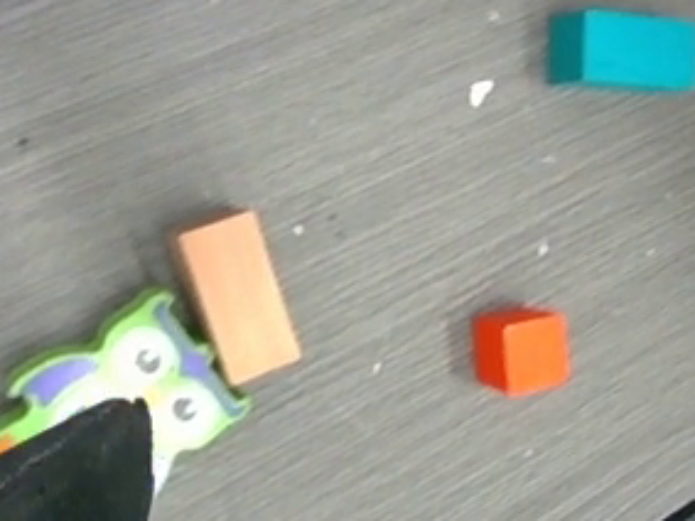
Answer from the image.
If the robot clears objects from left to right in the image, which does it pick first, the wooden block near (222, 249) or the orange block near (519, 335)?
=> the wooden block
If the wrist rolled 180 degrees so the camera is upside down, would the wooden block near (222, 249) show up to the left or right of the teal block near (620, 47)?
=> right
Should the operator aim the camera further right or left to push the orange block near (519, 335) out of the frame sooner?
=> left
